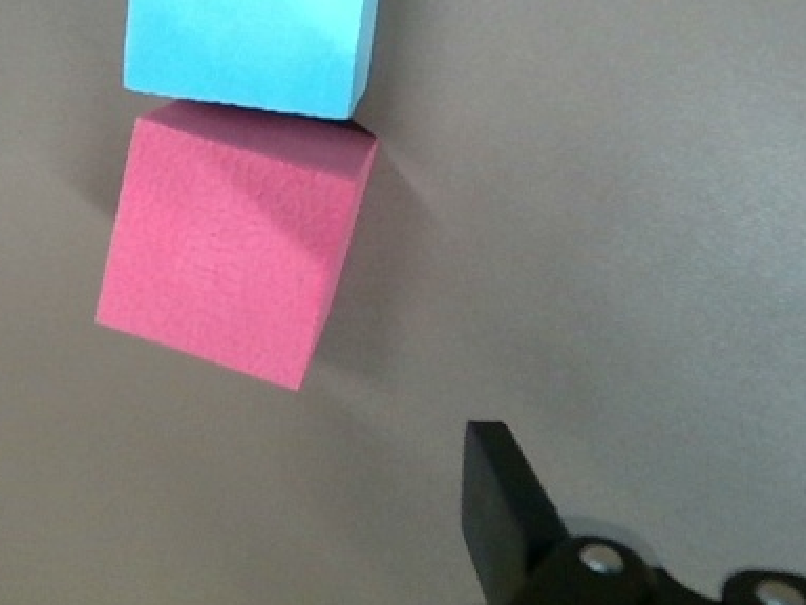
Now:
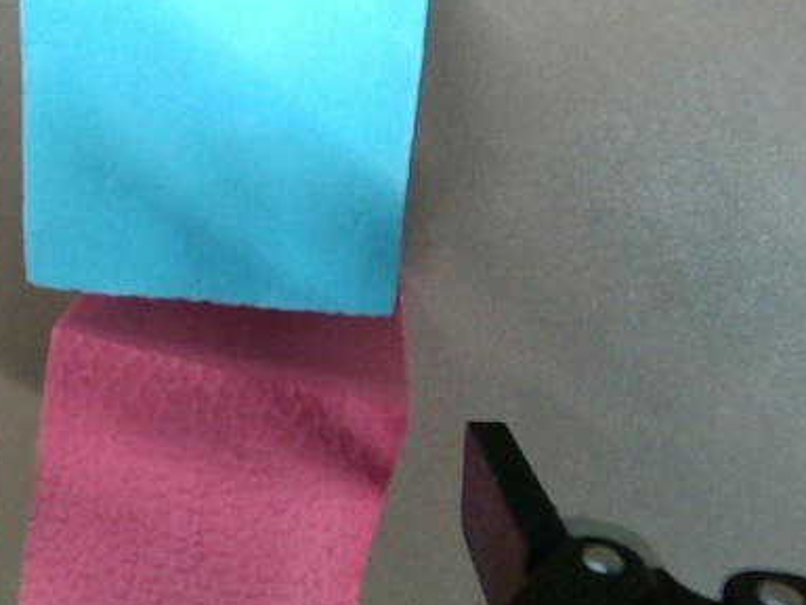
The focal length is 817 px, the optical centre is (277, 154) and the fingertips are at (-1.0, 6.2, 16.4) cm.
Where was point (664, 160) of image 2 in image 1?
[571, 66]
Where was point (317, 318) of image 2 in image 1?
[302, 122]
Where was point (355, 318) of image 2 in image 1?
[326, 123]
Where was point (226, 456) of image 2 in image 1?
[237, 211]
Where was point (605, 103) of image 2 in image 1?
[529, 22]
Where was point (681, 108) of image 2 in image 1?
[584, 28]
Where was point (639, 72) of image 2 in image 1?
[554, 1]
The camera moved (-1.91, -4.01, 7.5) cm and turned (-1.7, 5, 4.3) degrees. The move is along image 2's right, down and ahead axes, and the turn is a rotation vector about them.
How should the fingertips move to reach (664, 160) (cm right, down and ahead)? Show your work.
Match in image 1: (571, 66)
Lens distortion: small
Corrected for the turn = (571, 66) rotated by (1.7, -5, -4.3) degrees = (486, 25)
Parallax in x = 486 − 664 = -178 px
Pixels from centre = 486 − 277 = 209 px
Depth = (focal length × move right − pixels from centre × move ahead) ÷ parallax = (817 × (-1.91) − 209 × 7.5) ÷ (-178) = (-1560.47 − 1567.5) ÷ (-178) = -3127.97 ÷ (-178) = 17.6 cm
Right of the camera = (x − centre x) × depth ÷ focal length = (664 − 277) × 17.6 ÷ 817 = 8.3 cm
Down from the camera = (y − centre y) × depth ÷ focal length = (160 − 154) × 17.6 ÷ 817 = 0.1 cm
Offset = (right, down, depth) − fingertips = (8.3, 0.1, 17.6) − (-1.0, 6.2, 16.4) = (9.3, -6.1, 1.2) cm
Between the fingers? no
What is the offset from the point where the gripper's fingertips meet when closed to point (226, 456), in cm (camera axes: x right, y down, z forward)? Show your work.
Match in image 1: (237, 211)
Lens distortion: small
Corrected for the turn = (237, 211) rotated by (1.7, -5, -4.3) degrees = (169, 193)
Parallax in y = 193 − 456 = -263 px
Pixels from centre = 193 − 154 = 39 px
Depth = (focal length × move down − pixels from centre × move ahead) ÷ parallax = (817 × (-4.01) − 39 × 7.5) ÷ (-263) = (-3276.17 − 292.5) ÷ (-263) = -3568.67 ÷ (-263) = 13.6 cm
Right of the camera = (x − centre x) × depth ÷ focal length = (226 − 277) × 13.6 ÷ 817 = -0.8 cm
Down from the camera = (y − centre y) × depth ÷ focal length = (456 − 154) × 13.6 ÷ 817 = 5.0 cm
Offset = (right, down, depth) − fingertips = (-0.8, 5.0, 13.6) − (-1.0, 6.2, 16.4) = (0.2, -1.2, -2.8) cm
Between the fingers? maybe
